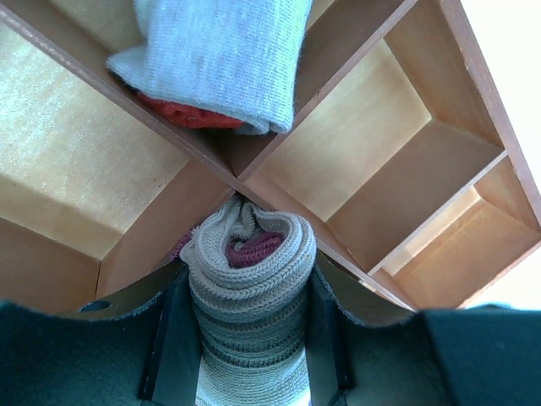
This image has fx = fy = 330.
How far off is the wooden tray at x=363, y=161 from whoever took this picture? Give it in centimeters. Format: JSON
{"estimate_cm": 16.4}

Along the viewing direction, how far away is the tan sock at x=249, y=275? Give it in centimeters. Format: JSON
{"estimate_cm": 9.5}

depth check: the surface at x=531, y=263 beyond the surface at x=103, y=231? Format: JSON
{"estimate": true}

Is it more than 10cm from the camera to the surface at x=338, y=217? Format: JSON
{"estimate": true}

